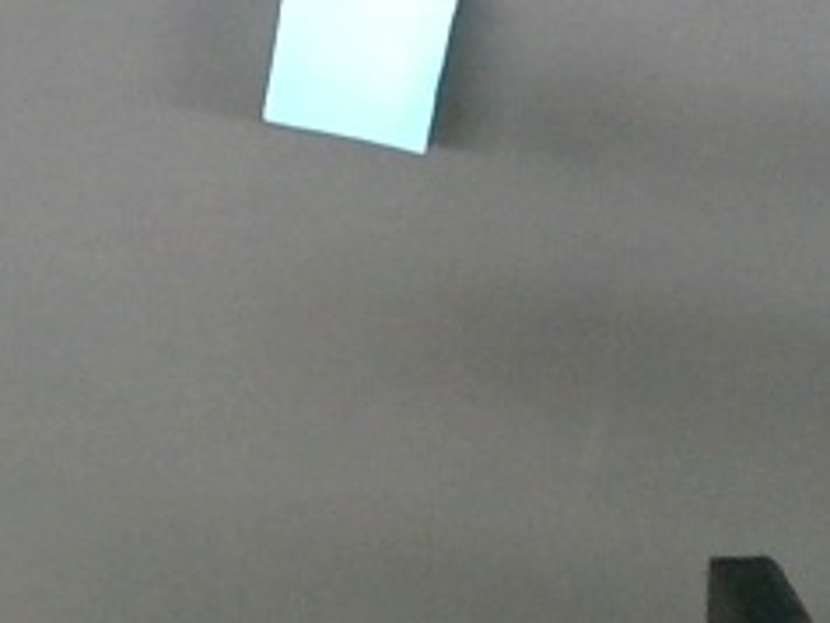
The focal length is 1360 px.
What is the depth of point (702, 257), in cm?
55.4
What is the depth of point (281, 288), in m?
0.564
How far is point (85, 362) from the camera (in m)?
0.576
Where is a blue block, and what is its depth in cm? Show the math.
Pixel: (365, 26)
Edges: (279, 28), (444, 62)
Span in the image = √((444 − 279)² + (62 − 28)²) = 168 px
True span ≈ 5.7 cm
Distance from the camera = focal length × true span ÷ span in the image = 1360 × 5.7 ÷ 168 = 46.1 cm
